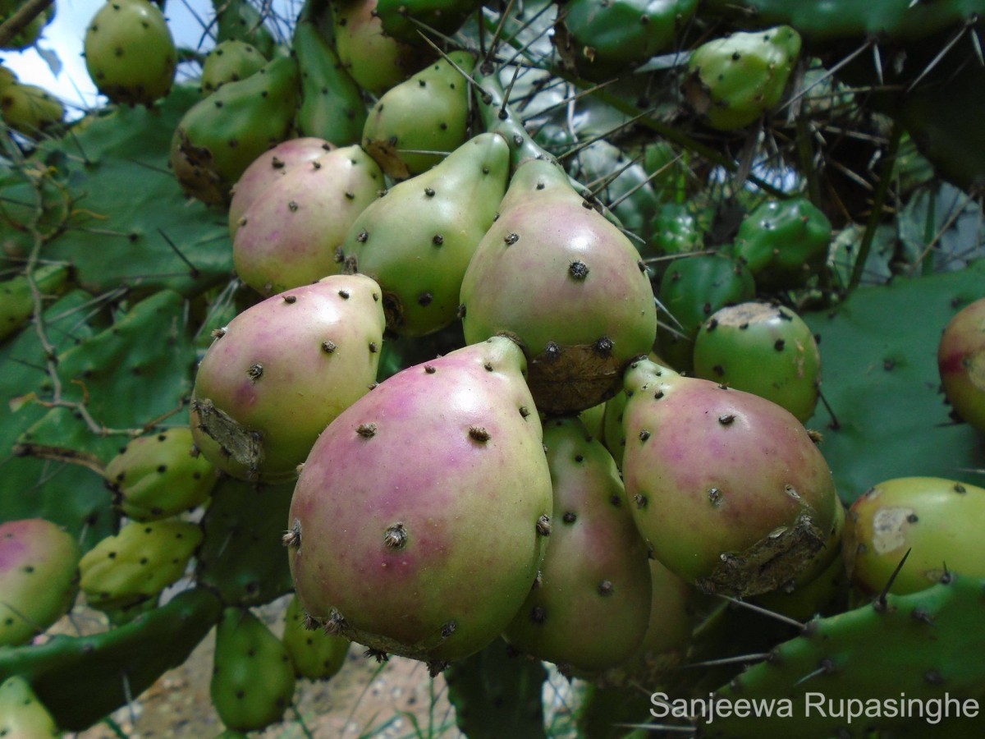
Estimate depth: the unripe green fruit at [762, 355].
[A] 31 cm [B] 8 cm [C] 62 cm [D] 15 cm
A
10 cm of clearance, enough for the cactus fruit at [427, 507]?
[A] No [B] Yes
B
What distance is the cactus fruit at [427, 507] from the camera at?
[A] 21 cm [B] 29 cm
A
